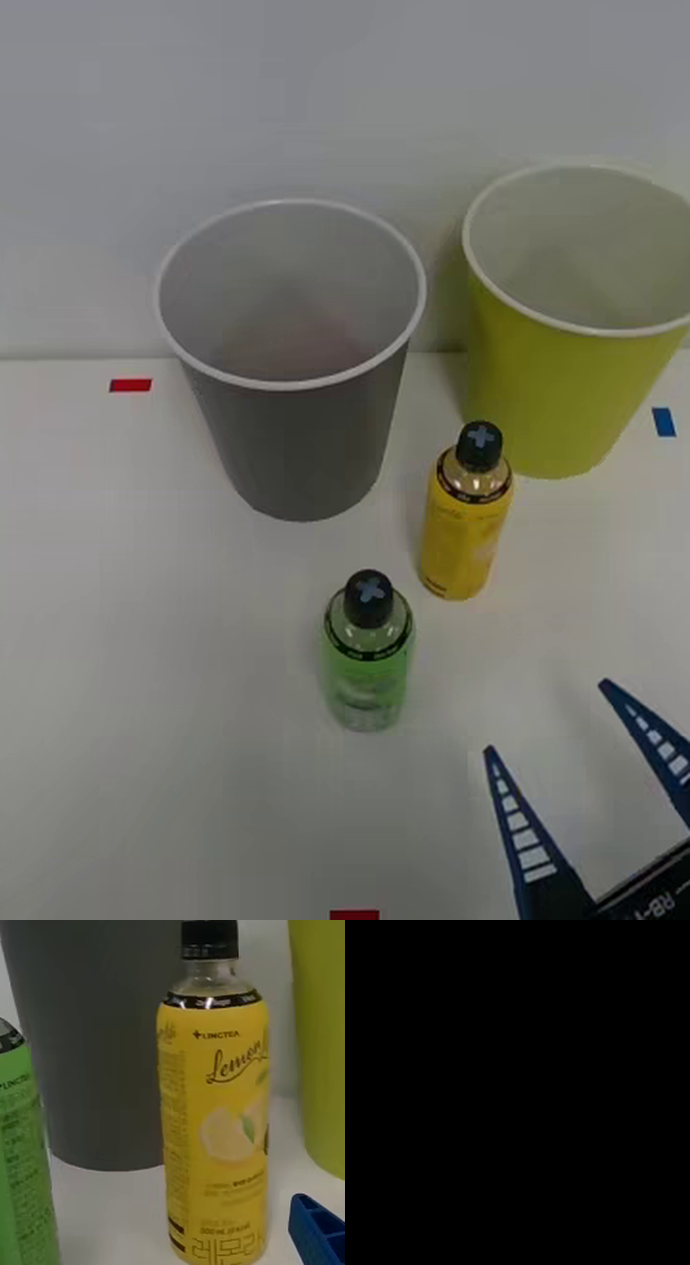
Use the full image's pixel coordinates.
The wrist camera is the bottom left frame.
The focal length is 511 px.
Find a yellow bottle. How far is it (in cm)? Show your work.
Location: (211, 1117)
Edge pixels: (161, 1095), (269, 1092)
Apparent span = √((269 − 161)² + (1095 − 1092)²) = 108 px
Actual span ≈ 6.1 cm
Depth = focal length × actual span / apparent span = 511 × 6.1 / 108 = 28.9 cm
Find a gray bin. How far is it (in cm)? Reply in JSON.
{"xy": [112, 1020], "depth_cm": 38.1}
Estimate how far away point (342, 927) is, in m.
0.325
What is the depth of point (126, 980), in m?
0.369
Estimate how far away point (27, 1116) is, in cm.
22.4
